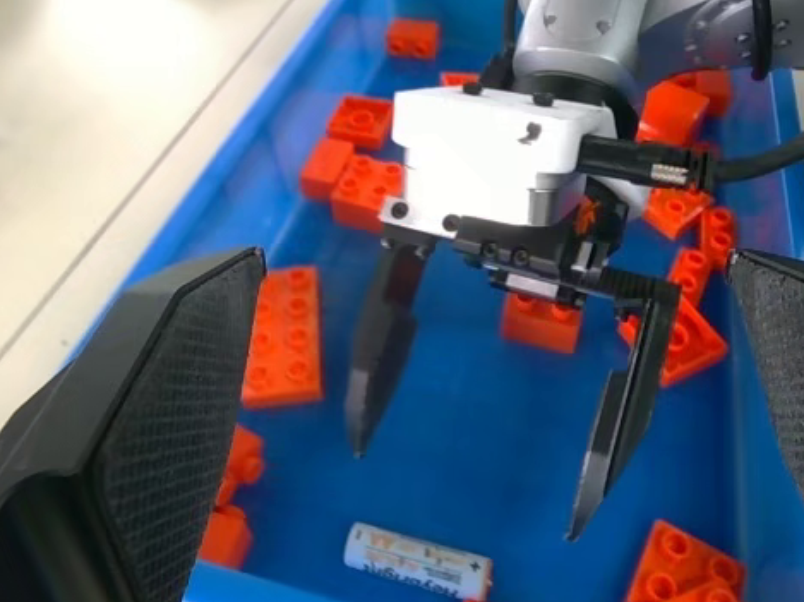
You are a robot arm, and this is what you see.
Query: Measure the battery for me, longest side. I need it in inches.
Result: around 1.9 inches
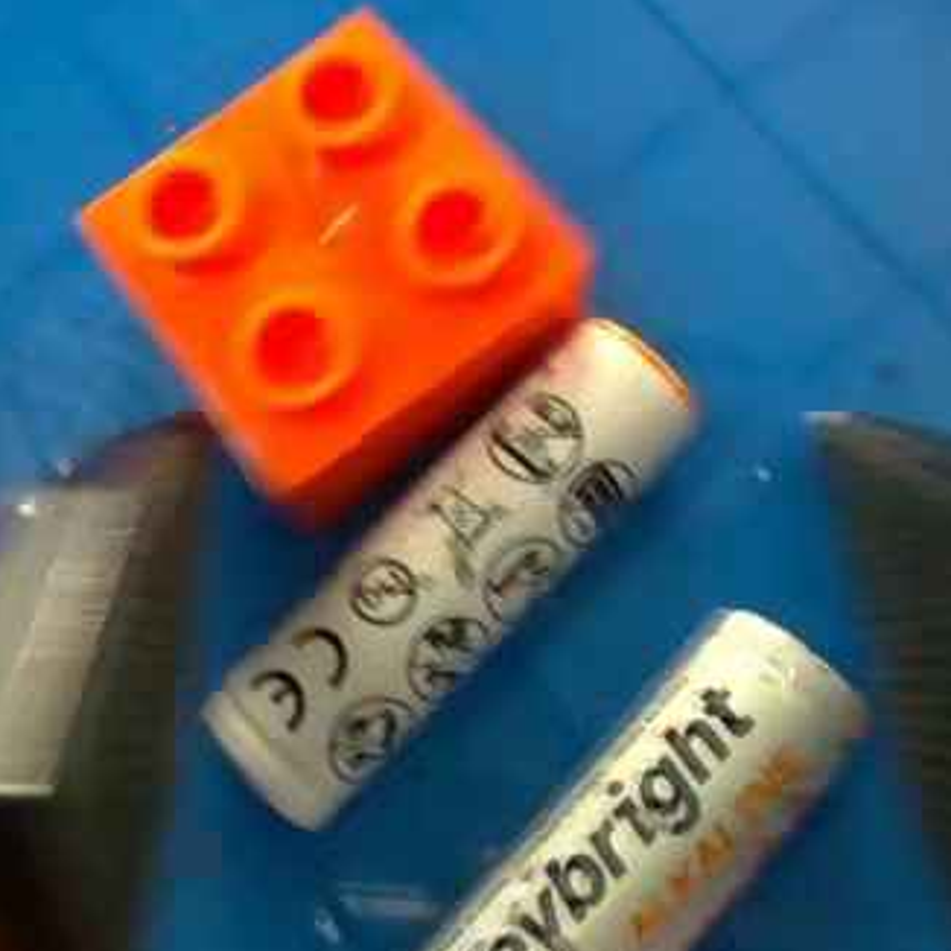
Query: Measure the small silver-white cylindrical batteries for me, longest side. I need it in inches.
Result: around 2.0 inches
